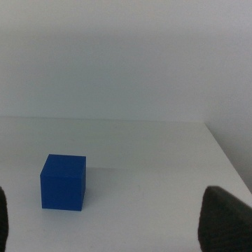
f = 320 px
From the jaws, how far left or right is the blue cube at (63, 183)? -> 0.034 m to the left
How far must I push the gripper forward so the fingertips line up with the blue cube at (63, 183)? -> about 0.229 m
